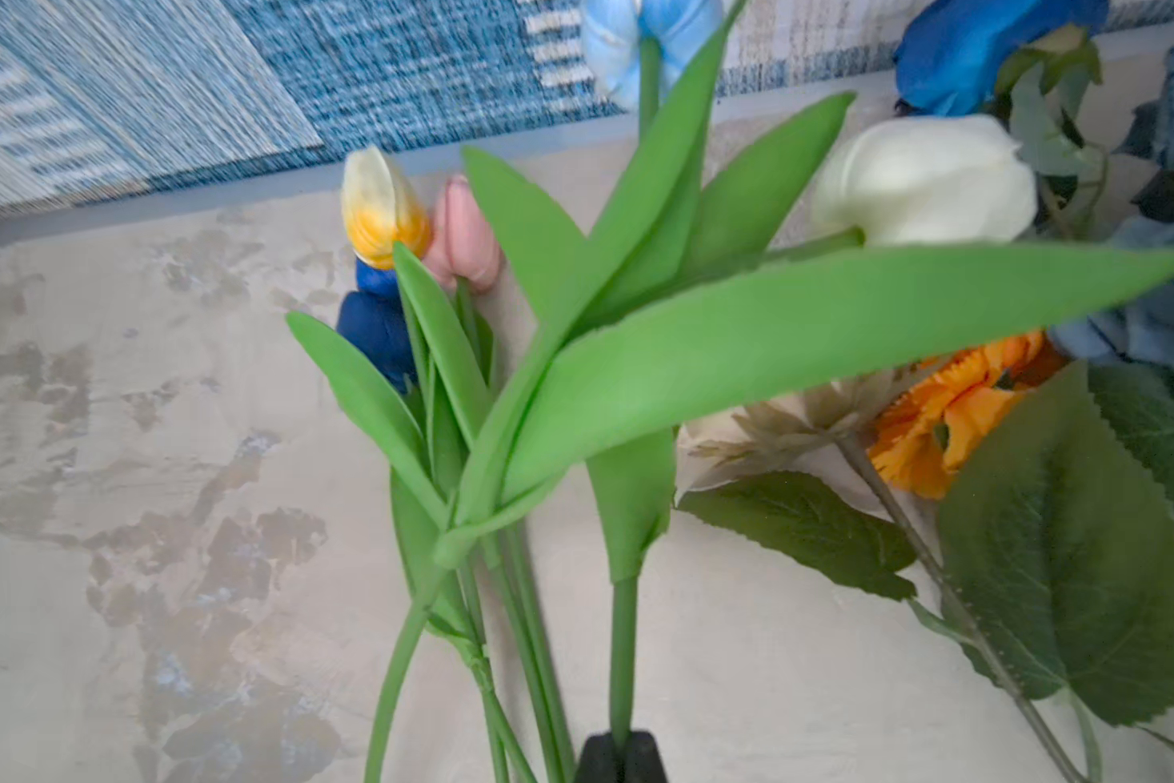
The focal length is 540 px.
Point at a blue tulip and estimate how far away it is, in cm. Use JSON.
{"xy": [372, 323], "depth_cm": 23.1}
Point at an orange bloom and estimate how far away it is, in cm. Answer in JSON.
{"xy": [938, 423], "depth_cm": 18.0}
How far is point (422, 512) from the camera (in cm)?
20.8
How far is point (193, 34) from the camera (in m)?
0.274
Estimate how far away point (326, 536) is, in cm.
24.7
